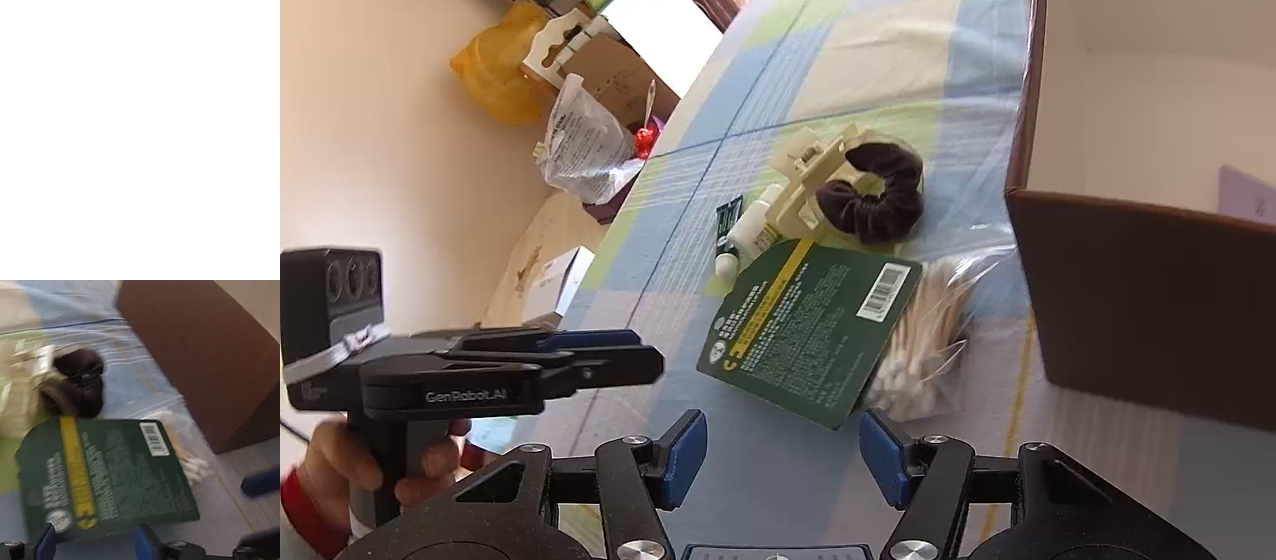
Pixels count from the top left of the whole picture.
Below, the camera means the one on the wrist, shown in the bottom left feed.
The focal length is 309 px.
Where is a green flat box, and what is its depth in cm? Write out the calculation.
Location: (108, 473)
Endpoints: (19, 487), (179, 462)
Apparent span = sqrt((179 - 19)^2 + (487 - 462)^2) = 162 px
Real span: about 10.0 cm
Depth = focal length * real span / apparent span = 309 * 10.0 / 162 = 19.1 cm
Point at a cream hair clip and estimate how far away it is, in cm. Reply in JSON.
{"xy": [21, 386], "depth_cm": 20.8}
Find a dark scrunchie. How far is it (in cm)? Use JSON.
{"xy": [83, 382], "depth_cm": 23.7}
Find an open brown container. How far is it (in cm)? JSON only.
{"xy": [227, 357], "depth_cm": 22.7}
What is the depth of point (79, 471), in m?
0.181
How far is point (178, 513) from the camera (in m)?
0.173
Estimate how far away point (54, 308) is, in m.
0.332
